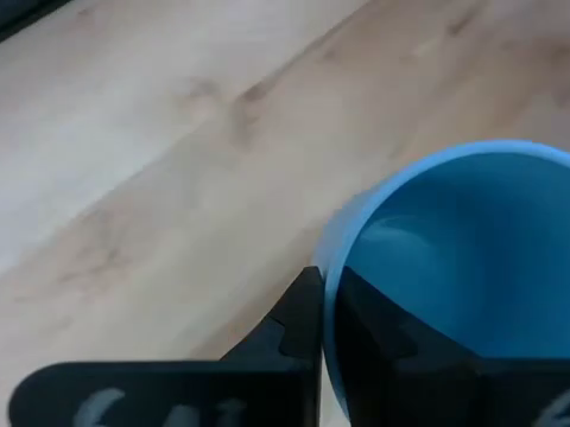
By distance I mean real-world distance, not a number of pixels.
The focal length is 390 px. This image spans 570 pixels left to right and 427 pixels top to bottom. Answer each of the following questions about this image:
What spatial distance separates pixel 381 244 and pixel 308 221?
0.307ft

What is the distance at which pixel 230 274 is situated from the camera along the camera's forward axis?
23.2cm

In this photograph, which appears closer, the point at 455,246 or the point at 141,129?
the point at 455,246

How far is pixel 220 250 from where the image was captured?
231 millimetres

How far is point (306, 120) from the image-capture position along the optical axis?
0.816 feet

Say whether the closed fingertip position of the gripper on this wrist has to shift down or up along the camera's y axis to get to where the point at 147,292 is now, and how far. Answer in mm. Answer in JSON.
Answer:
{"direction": "down", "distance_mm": 25}

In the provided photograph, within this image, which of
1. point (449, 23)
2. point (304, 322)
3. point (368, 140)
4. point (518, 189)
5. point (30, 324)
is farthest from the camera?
point (449, 23)

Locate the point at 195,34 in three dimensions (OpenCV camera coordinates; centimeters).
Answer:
(-5.4, -10.7, 23.1)

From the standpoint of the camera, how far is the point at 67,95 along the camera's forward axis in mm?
211

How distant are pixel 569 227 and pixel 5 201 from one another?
24.9 cm

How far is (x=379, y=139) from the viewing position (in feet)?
0.86

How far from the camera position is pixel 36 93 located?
0.21 m

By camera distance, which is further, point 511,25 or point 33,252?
point 511,25

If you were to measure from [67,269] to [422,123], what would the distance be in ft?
0.80

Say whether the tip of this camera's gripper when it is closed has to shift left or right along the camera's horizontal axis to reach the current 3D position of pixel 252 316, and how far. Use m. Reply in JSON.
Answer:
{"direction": "left", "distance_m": 0.031}

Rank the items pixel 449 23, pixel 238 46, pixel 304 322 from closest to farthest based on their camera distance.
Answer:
1. pixel 304 322
2. pixel 238 46
3. pixel 449 23

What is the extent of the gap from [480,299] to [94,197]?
0.20 meters

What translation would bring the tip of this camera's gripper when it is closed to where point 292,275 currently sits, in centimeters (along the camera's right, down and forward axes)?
(-0.6, 1.9, 13.3)

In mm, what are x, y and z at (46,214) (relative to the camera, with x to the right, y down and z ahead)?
(-128, 0, 207)

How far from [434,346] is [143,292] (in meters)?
0.19

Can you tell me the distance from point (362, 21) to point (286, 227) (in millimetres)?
150

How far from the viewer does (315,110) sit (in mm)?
250

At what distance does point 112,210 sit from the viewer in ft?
0.71

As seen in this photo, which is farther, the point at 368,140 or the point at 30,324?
the point at 368,140

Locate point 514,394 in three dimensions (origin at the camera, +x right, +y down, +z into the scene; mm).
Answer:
(21, 17, 35)

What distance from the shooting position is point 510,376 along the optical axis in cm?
3.4

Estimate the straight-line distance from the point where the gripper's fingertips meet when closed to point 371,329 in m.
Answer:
0.04
